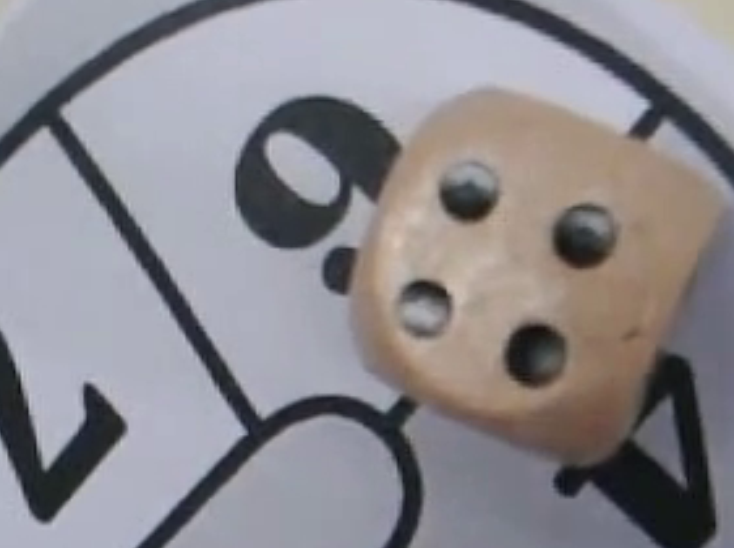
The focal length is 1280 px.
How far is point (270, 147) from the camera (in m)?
0.151
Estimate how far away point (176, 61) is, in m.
0.153
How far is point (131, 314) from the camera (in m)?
0.156
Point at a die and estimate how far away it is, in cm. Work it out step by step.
Position in the image: (536, 241)
Opposite edges: (462, 419), (585, 120)
Apparent size = sqrt((585 - 462)^2 + (419 - 120)^2) = 323 px
Actual size ≈ 2.9 cm
Distance from the camera = focal length * actual size / apparent size = 1280 * 2.9 / 323 = 11.5 cm
